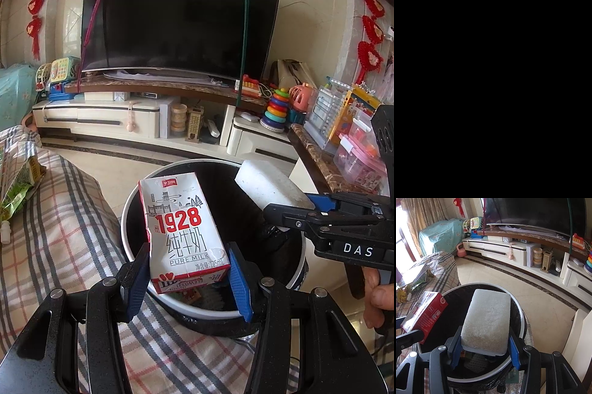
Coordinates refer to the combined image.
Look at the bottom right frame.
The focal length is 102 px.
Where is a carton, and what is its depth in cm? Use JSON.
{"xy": [427, 316], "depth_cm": 13.6}
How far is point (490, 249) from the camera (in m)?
1.146
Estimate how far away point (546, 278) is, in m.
0.801
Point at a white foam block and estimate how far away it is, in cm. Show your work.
Position in the image: (488, 321)
Edge pixels: (464, 320), (509, 325)
Size in pixels = sqrt((509 - 464)^2 + (325 - 320)^2) = 45 px
True size: about 4.8 cm
Depth = focal length * true size / size in pixels = 102 * 4.8 / 45 = 10.9 cm
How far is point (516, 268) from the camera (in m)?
1.075
